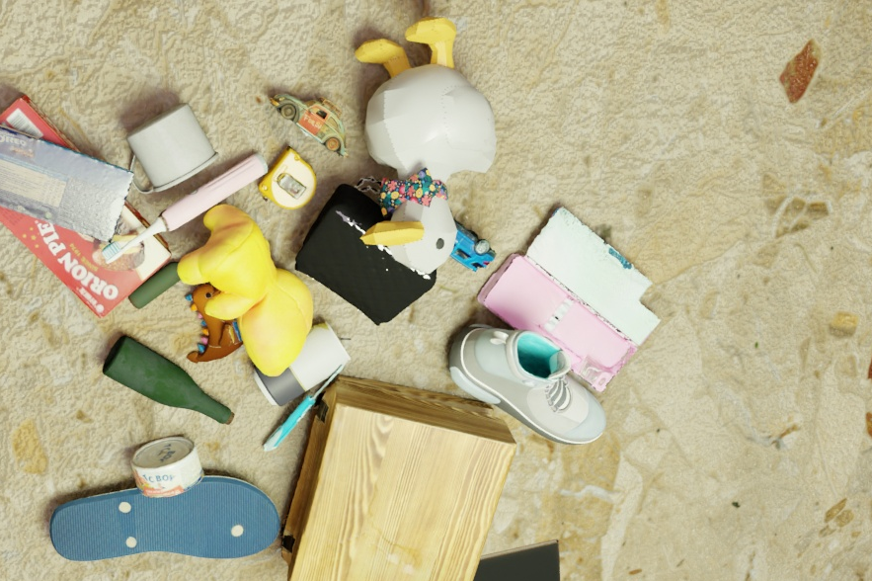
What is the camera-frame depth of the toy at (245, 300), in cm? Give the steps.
Opposite edges: (203, 218), (304, 343)
Actual span parallel to the image plane ≈ 18.7 cm
Apparent span = √((304 - 203)² + (343 - 218)²) = 161 px
Focal length ≈ 910 px
Depth = focal length · actual span / apparent span = 910 · 18.7 / 161 = 105.7 cm
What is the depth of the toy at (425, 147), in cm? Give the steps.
Opposite edges: (420, 19), (430, 273)
Actual span parallel to the image plane ≈ 28.6 cm
Apparent span = √((430 - 420)² + (273 - 19)²) = 254 px
Depth = focal length · actual span / apparent span = 910 · 28.6 / 254 = 102.5 cm
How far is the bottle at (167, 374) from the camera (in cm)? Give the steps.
Opposite edges: (109, 351), (232, 418)
Actual span parallel to the image plane ≈ 17.3 cm
Apparent span = √((232 - 109)² + (418 - 351)²) = 140 px
Depth = focal length · actual span / apparent span = 910 · 17.3 / 140 = 112.5 cm
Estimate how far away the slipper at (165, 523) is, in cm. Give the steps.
Opposite edges: (49, 520), (279, 516)
Actual span parallel to the image plane ≈ 30.0 cm
Apparent span = √((279 - 49)² + (520 - 516)²) = 230 px
Depth = focal length · actual span / apparent span = 910 · 30.0 / 230 = 118.7 cm
